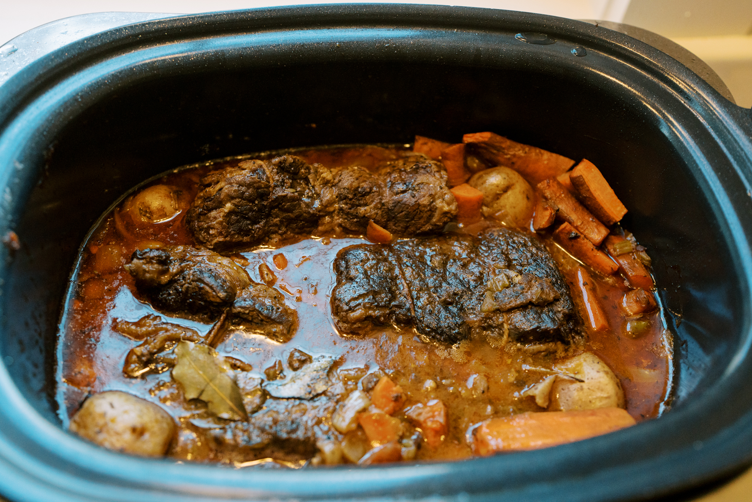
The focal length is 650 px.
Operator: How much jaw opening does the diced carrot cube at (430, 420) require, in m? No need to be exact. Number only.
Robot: 0.02
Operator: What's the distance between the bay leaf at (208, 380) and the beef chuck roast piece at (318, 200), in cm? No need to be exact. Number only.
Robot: 12
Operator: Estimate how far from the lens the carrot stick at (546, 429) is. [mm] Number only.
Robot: 289
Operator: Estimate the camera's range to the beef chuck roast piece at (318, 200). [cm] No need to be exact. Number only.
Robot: 36
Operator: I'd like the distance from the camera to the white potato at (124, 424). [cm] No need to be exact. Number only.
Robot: 27
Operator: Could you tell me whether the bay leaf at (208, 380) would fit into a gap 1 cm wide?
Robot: no
